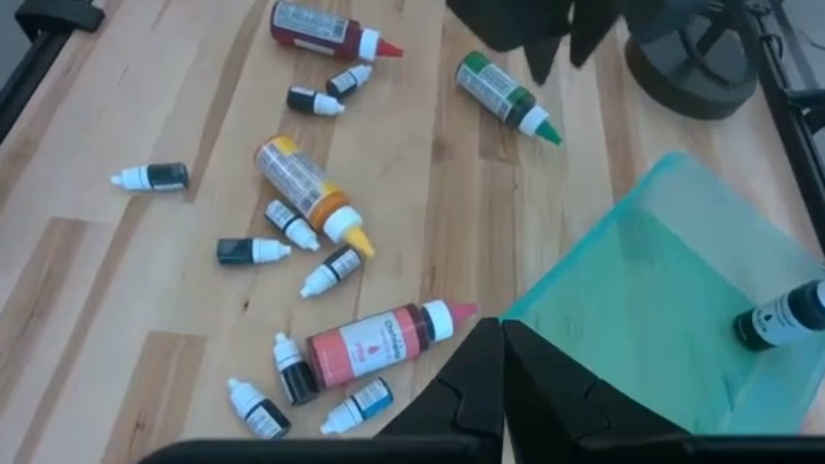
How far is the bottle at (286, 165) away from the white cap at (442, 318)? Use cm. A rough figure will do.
About 16 centimetres, straight-line.

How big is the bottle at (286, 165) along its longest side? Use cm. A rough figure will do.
Estimated 12 centimetres.

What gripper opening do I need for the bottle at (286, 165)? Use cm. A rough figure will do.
The bottle at (286, 165): about 3 centimetres.

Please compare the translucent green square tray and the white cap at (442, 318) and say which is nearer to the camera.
It's the white cap.

